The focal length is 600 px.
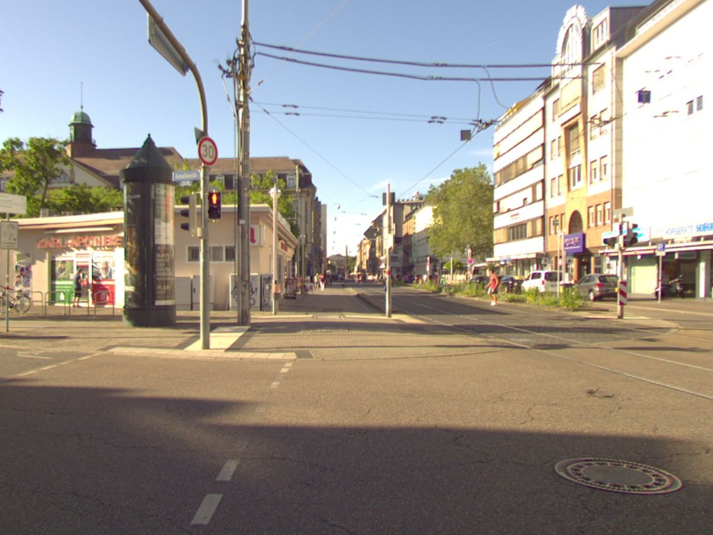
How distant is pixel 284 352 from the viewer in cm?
1116

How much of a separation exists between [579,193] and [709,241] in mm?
18508

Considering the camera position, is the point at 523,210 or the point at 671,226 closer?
the point at 671,226

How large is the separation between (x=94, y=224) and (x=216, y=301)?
285 inches

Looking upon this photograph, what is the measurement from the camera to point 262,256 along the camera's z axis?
2512 centimetres

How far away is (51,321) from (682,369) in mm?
16057

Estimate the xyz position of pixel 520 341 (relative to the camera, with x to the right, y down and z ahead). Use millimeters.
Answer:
(3247, 1447, 12678)

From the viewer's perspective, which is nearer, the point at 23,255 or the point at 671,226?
the point at 23,255

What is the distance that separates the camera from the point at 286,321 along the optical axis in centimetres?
1699

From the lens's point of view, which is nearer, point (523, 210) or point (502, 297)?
point (502, 297)

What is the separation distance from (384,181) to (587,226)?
32831 mm

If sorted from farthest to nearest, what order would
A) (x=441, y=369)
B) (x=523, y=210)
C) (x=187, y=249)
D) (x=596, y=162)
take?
(x=523, y=210), (x=596, y=162), (x=187, y=249), (x=441, y=369)

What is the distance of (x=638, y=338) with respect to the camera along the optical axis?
1324 centimetres

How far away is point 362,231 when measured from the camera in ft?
67.6

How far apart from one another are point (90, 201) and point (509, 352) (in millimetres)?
35565

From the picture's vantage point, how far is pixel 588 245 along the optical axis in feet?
161

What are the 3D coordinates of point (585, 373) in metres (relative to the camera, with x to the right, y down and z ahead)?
(3.04, 1.39, 8.60)

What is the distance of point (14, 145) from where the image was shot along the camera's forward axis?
35.3 metres

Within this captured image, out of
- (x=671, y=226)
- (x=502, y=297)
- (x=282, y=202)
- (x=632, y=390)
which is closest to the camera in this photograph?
(x=632, y=390)

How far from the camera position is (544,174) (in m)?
58.3

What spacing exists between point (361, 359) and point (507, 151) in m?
63.0

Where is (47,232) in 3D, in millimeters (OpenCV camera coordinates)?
(-14356, -1630, 26639)

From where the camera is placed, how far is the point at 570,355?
10523 mm
